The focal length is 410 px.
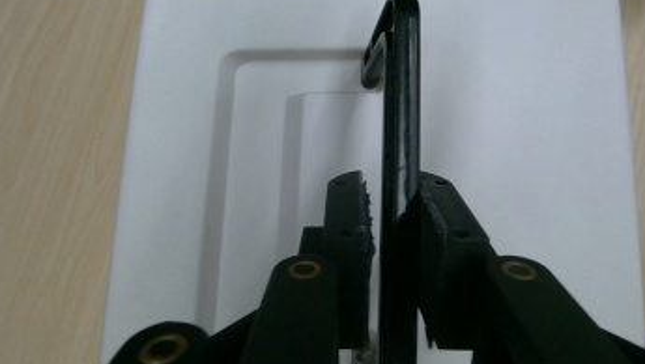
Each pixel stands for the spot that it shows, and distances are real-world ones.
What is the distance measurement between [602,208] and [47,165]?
358 mm

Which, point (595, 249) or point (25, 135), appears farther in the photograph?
point (25, 135)

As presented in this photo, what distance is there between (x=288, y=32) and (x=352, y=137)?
4.7cm

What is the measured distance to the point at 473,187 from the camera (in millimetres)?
120

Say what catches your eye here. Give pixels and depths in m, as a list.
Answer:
- black handle (401, 122): 0.091 m

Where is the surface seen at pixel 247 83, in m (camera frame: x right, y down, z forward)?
(-0.027, -0.037, 0.152)

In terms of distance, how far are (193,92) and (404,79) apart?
88mm

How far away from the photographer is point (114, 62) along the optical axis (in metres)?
0.324

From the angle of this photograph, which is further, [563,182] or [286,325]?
[563,182]

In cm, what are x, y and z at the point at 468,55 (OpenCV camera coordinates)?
(4.9, -4.3, 13.3)

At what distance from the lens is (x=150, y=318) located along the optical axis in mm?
139

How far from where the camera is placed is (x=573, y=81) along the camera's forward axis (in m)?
0.133

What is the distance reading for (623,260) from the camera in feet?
0.393

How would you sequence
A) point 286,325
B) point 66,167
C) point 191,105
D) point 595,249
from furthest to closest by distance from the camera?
point 66,167 → point 191,105 → point 595,249 → point 286,325

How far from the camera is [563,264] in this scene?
0.378ft

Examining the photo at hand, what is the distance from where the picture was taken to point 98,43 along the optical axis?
0.329m

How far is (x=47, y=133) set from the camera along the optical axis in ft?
1.066

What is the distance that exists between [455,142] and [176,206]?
0.315ft
